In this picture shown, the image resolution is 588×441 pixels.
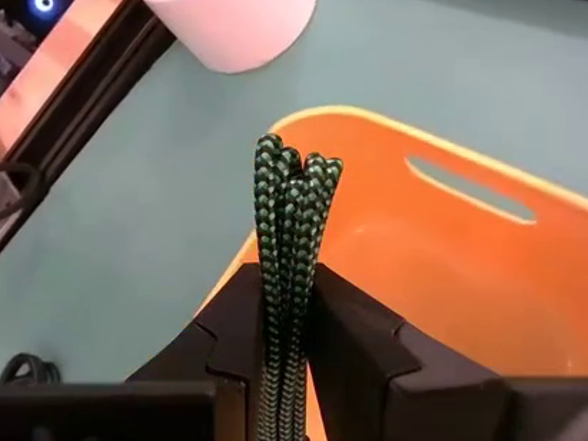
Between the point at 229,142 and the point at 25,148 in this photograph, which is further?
the point at 25,148

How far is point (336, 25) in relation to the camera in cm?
28.6

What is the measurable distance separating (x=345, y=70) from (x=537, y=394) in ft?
0.833

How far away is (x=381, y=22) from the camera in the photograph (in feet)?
0.896

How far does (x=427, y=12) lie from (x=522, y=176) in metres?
0.163

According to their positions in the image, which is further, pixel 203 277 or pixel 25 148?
pixel 25 148

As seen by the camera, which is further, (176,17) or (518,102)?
(176,17)

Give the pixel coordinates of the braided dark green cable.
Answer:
[291,241]

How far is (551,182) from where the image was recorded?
8.17 inches

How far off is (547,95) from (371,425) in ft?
0.665

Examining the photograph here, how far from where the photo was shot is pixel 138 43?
1.135ft

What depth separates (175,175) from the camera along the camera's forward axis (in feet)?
0.974

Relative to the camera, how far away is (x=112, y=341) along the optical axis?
10.70 inches

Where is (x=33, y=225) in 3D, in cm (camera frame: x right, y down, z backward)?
(-19.8, 0.4, -33.5)

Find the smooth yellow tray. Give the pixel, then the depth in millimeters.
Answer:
(537, 291), 183 millimeters

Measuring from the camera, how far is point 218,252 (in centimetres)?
26.4

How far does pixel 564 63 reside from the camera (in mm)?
222

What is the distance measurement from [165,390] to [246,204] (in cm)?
23.5

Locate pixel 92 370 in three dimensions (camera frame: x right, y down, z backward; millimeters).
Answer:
(-121, 90, -270)
